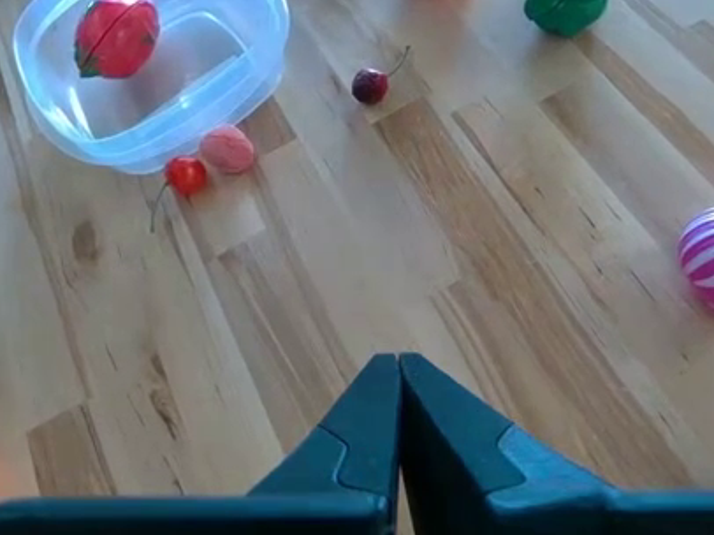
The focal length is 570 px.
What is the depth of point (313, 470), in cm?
6.3
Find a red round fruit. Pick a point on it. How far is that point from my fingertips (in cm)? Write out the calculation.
Where the fingertips would meet: pixel (399, 378), depth ≈ 10.9 cm
Red round fruit: pixel (116, 30), depth ≈ 38.9 cm
Forward = object depth - fingertip depth = 38.9 - 10.9 = 28.0 cm
Right of the fingertips ≈ -16.6 cm
Down from the fingertips ≈ -19.0 cm
Straight-line distance = √(forward² + right² + down²) = √(28.0² + (-16.6)² + (-19.0)²) = 37.7 cm
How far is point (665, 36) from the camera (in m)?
0.354
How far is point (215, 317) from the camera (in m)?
0.335
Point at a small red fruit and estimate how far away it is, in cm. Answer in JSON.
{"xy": [370, 81], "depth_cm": 36.7}
